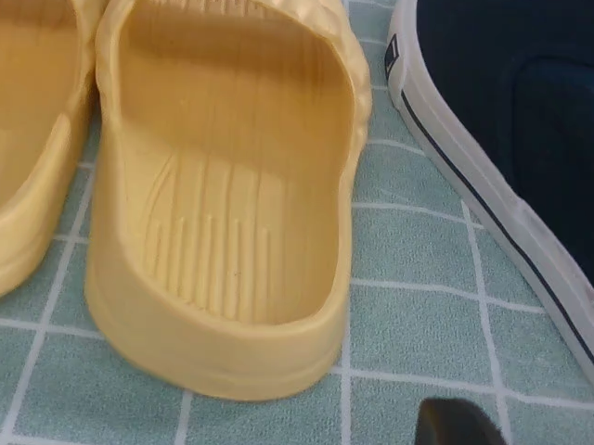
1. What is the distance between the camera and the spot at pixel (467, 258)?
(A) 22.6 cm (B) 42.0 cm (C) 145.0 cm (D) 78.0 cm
(B)
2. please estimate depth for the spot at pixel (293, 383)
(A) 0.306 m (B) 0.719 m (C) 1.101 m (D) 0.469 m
(A)
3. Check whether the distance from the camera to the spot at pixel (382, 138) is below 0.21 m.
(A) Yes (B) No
(B)
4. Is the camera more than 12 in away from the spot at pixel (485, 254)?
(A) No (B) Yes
(B)
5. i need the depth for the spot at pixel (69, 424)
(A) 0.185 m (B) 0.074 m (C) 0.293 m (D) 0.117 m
(C)
